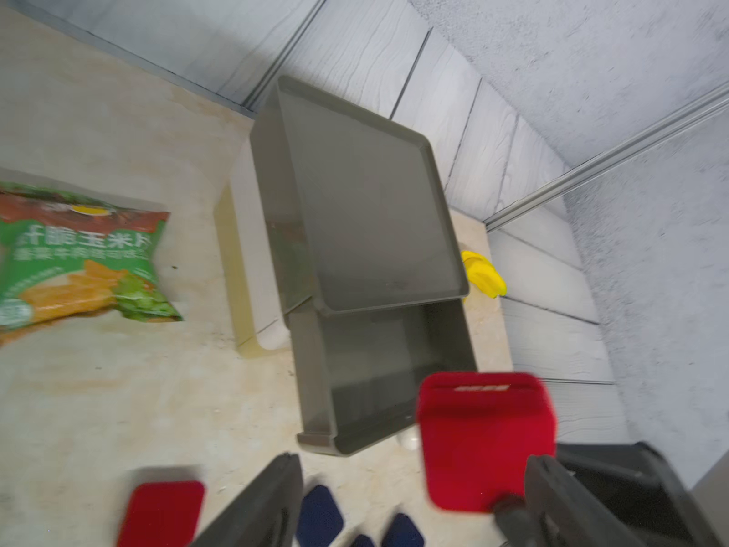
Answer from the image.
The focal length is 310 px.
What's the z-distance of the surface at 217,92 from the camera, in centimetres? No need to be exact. 50 cm
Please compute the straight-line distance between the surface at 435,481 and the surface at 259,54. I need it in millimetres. 521 mm
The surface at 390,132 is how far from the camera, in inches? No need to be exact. 14 in
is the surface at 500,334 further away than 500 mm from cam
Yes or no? yes
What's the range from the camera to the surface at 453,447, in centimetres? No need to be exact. 12 cm
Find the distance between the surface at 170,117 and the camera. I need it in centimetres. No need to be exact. 44 cm
